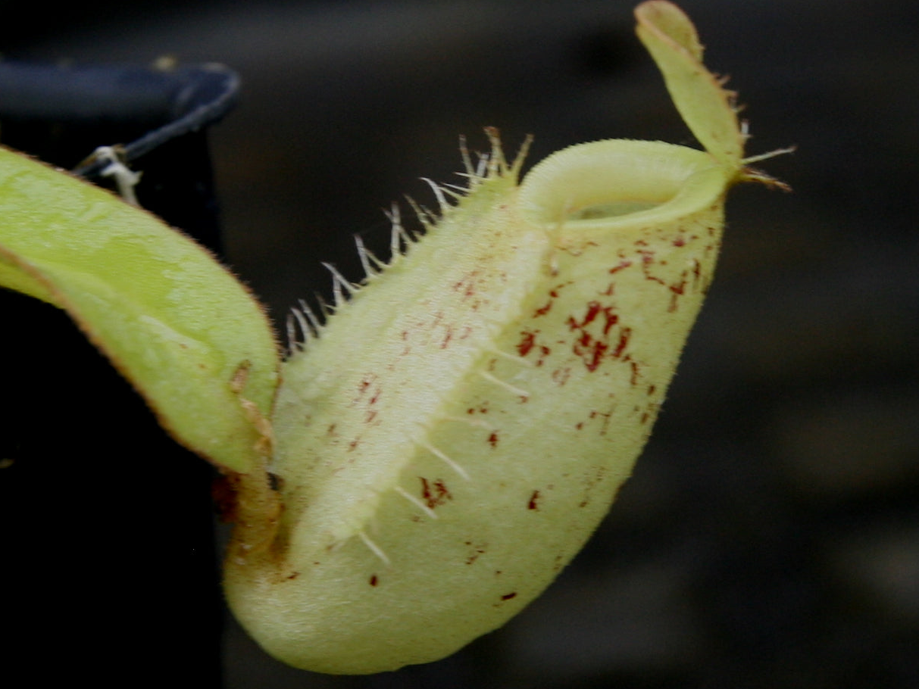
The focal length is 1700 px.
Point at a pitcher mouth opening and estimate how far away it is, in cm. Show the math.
Pixel: (620, 184)
Edge pixels: (520, 194), (726, 174)
Size in the image = √((726 - 520)² + (194 - 174)²) = 207 px
Actual size ≈ 1.2 cm
Distance from the camera = focal length · actual size / size in the image = 1700 · 1.2 / 207 = 9.9 cm
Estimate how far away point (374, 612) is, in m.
0.092
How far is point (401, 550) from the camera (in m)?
0.091
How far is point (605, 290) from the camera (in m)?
0.090
